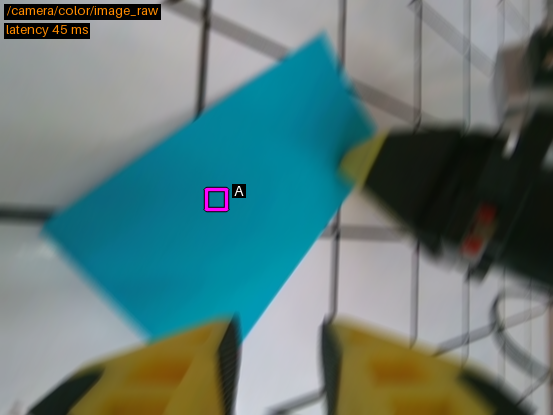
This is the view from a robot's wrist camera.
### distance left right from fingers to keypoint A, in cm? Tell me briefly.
3.0 centimetres left to line up with keypoint A.

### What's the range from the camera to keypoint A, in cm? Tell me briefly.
Around 16.4 centimetres.

